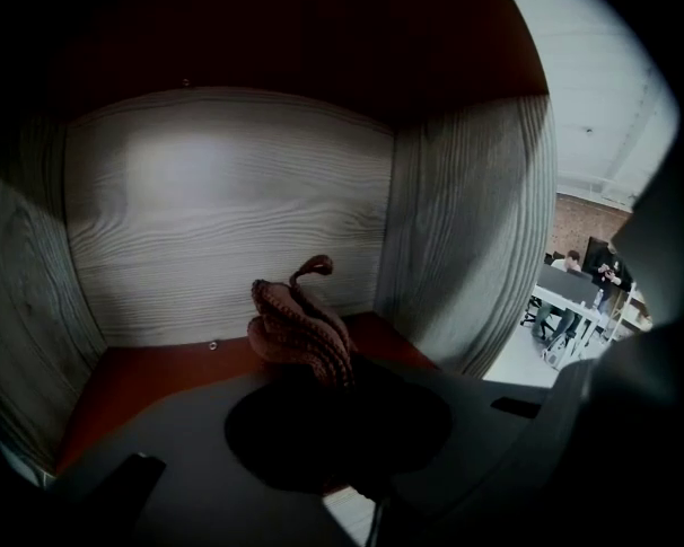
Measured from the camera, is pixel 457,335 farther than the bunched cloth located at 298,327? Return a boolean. True
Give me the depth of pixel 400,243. 6.1 in.
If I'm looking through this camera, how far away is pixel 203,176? 3.5 in.
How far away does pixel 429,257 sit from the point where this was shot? 5.0 in.
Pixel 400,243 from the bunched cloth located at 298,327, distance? 4.6 in.
